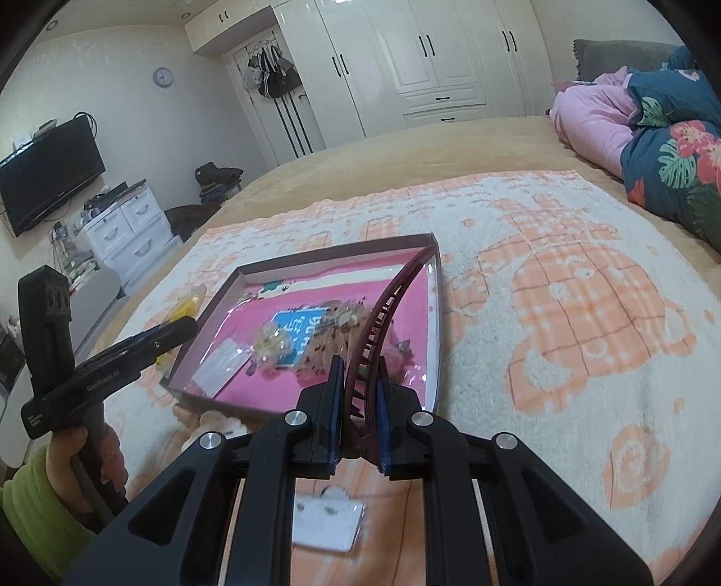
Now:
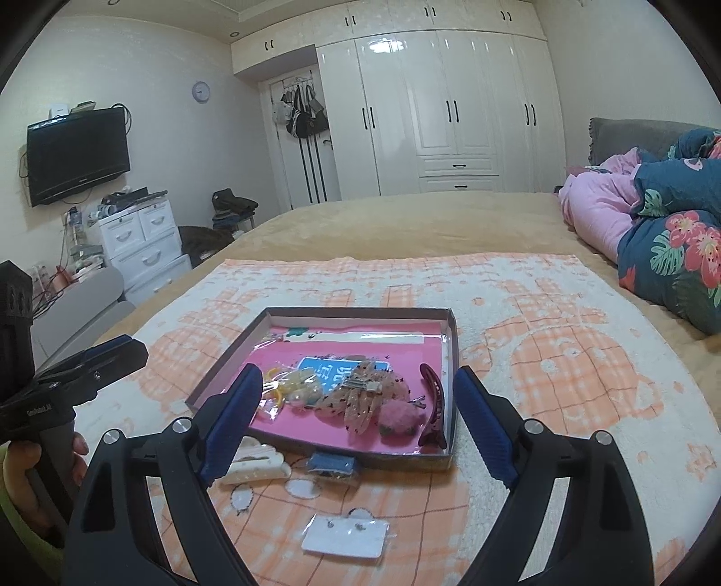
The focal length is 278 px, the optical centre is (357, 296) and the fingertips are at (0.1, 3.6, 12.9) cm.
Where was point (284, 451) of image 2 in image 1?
[249, 421]
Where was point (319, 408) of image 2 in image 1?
[299, 369]
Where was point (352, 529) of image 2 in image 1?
[322, 513]
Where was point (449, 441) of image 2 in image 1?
[436, 395]
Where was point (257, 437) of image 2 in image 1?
[222, 409]
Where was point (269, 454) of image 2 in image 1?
[233, 428]
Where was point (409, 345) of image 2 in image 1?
[390, 280]
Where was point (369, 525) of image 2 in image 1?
[341, 508]
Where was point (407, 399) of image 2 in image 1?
[390, 343]
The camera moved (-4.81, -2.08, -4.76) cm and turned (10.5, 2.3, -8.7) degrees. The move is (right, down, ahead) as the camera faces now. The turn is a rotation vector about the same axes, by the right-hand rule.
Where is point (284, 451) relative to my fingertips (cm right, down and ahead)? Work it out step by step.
In image 1: (249, 421)
Lens distortion: large, but it mostly cancels out here
Corrected for the turn = (249, 421) rotated by (-10.5, -2.3, 8.7) degrees = (200, 470)
Shift in x = 200 - 284 = -84 px
Pixels from centre = 200 - 357 = -157 px
Depth = (focal length * move right - pixels from centre * move ahead) / shift = (278 * (-4.81) - (-157) * (-4.76)) / (-84) = (-1337.18 - 747.32) / (-84) = -2084.5 / (-84) = 24.8 cm
Right of the camera: about -7.6 cm
Down from the camera: about 16.0 cm
Offset = (right, down, depth) - fingertips = (-7.6, 16.0, 24.8) - (0.1, 3.6, 12.9) = (-7.7, 12.4, 11.9) cm
Is that point where the fingertips would close? no
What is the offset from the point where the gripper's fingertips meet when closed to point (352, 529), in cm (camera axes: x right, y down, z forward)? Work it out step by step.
In image 1: (322, 513)
Lens distortion: too large to triangulate
Depth by eye: about 16.2 cm
Right of the camera: about -0.4 cm
Down from the camera: about 18.5 cm
Offset = (right, down, depth) - fingertips = (-0.4, 18.5, 16.2) - (0.1, 3.6, 12.9) = (-0.5, 14.9, 3.3) cm
Is that point where the fingertips would close? no
